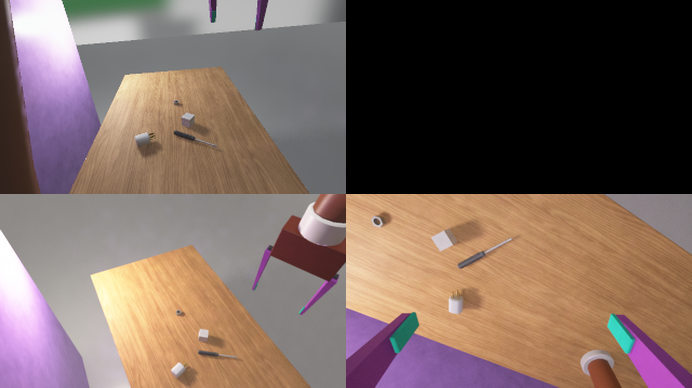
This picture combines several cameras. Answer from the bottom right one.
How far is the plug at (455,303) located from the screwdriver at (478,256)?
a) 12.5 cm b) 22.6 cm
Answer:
a
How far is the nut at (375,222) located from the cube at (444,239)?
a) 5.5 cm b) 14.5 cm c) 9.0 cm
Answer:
b
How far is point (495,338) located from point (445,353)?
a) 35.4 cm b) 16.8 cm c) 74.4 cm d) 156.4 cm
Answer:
a
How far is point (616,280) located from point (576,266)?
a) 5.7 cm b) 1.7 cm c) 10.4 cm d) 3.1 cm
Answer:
c
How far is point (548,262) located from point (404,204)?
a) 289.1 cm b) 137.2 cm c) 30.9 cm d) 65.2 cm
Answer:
c
